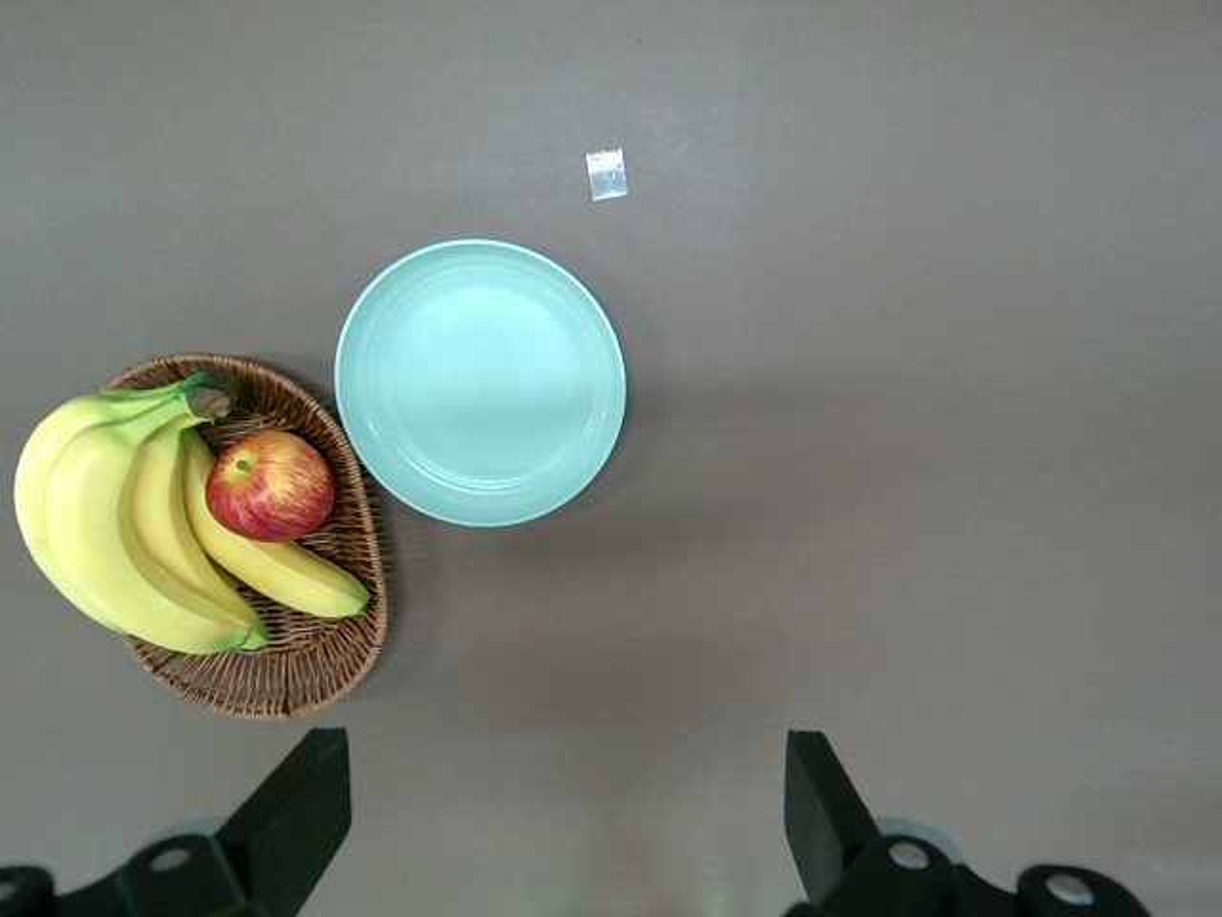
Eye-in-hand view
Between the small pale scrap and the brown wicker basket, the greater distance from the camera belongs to the brown wicker basket.
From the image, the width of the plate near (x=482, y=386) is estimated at 0.198 metres.
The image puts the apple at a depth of 0.479 metres.
